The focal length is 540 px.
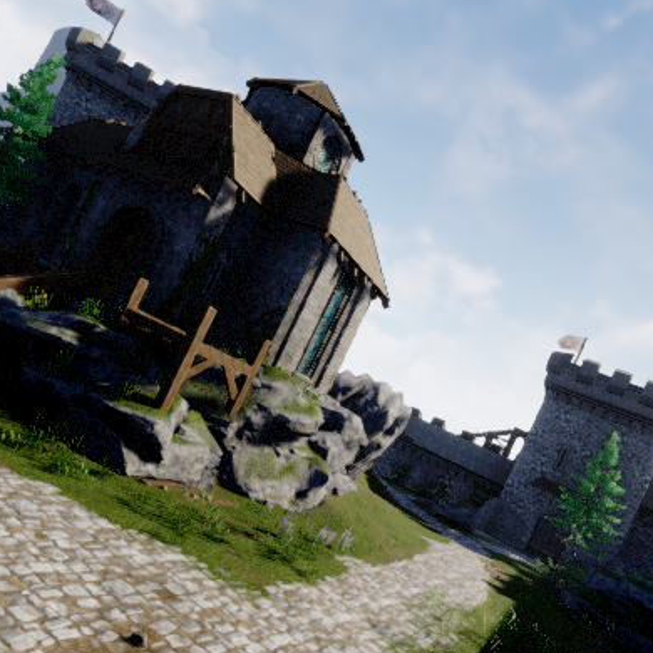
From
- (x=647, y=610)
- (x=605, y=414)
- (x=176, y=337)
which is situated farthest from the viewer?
(x=605, y=414)

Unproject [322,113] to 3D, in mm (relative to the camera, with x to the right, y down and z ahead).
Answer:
(-145, -9386, 25463)

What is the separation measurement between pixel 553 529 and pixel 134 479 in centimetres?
4728

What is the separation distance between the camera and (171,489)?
14340mm

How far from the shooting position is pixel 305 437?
65.6 feet

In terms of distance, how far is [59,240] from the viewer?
1134 inches

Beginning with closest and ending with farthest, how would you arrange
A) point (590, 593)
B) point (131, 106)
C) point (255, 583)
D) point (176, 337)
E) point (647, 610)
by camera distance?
1. point (255, 583)
2. point (176, 337)
3. point (647, 610)
4. point (590, 593)
5. point (131, 106)

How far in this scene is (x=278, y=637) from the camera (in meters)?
8.65

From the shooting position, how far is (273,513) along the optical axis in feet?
55.1

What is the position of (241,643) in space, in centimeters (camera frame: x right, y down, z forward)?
(-133, 500, 790)

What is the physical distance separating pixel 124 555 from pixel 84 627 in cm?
261

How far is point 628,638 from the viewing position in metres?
22.1

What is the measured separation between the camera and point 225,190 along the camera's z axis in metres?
20.6

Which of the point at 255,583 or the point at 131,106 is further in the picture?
the point at 131,106

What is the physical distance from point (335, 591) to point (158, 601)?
5420mm

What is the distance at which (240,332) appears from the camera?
21.9 metres

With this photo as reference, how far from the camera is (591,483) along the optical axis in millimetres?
35323

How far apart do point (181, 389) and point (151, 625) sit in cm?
1072

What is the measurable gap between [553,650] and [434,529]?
48.7 feet

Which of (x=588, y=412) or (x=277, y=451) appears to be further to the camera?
(x=588, y=412)

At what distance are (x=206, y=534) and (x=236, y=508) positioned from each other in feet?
9.39

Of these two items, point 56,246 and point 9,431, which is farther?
point 56,246

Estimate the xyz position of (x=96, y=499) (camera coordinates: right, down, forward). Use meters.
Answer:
(-4.92, 3.74, 11.23)
